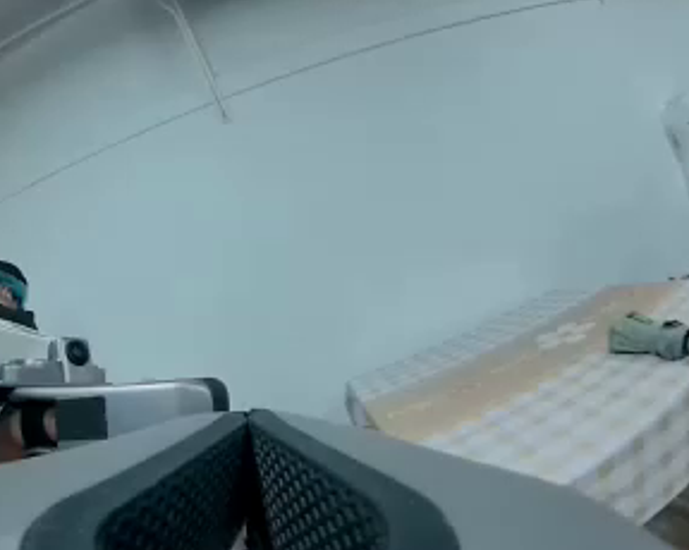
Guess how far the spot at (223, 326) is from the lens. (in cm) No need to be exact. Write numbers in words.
One hundred forty-nine centimetres
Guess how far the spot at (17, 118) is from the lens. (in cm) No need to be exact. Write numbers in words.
One hundred thirty-six centimetres
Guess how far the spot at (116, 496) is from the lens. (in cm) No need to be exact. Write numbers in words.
Six centimetres
